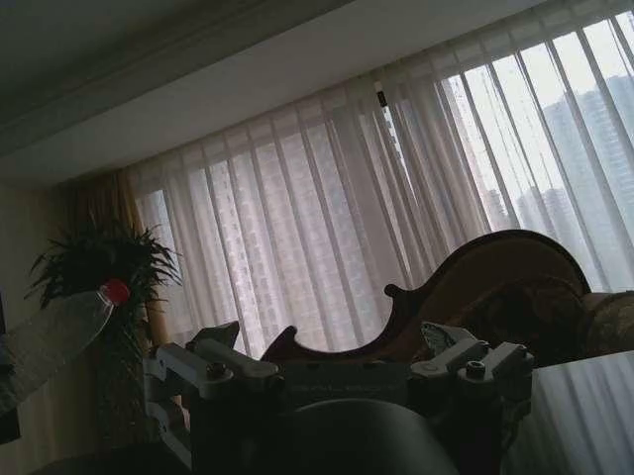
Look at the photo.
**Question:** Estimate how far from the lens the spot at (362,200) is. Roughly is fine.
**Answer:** Depth: 254 centimetres.

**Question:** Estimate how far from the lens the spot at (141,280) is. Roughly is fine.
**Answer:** Depth: 217 centimetres.

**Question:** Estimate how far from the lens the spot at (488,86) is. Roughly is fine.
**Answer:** Depth: 243 centimetres.

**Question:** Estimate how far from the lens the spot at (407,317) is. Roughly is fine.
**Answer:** Depth: 183 centimetres.

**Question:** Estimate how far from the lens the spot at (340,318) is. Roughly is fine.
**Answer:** Depth: 251 centimetres.

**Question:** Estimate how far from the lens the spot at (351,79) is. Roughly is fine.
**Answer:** Depth: 263 centimetres.

